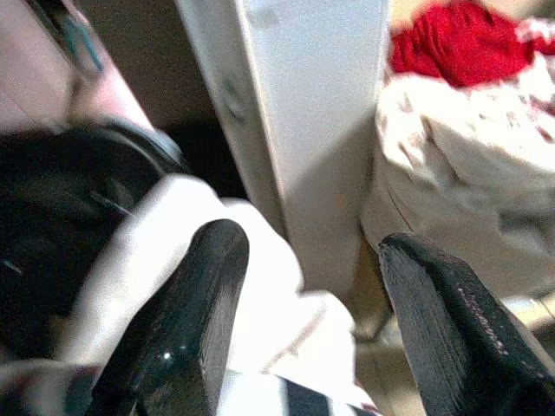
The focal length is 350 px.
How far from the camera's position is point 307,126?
411 millimetres

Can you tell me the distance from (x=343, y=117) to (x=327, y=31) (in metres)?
0.114

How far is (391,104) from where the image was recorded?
0.396 metres

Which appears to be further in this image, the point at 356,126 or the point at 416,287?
the point at 356,126

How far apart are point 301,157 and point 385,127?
108mm

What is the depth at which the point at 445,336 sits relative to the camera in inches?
2.69

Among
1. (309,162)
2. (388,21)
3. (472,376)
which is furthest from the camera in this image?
(309,162)

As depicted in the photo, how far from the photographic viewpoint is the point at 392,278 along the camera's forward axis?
100 mm

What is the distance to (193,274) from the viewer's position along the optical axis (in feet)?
0.236

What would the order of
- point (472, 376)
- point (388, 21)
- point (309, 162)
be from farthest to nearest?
point (309, 162) > point (388, 21) > point (472, 376)

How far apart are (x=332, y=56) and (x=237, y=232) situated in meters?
0.303

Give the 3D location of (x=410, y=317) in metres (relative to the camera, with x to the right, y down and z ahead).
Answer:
(0.032, 0.027, 0.087)

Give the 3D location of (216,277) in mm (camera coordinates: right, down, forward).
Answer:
(-13, 14, 73)

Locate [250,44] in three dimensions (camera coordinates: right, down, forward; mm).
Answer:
(-26, -140, 302)

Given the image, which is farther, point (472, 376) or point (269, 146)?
point (269, 146)

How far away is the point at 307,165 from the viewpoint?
467mm

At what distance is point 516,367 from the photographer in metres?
0.055

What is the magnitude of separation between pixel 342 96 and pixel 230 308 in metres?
0.354

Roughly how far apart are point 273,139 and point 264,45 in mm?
116

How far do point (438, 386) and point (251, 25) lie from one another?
0.294 metres

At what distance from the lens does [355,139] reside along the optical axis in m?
0.455

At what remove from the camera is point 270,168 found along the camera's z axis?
457mm

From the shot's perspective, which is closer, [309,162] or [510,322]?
[510,322]
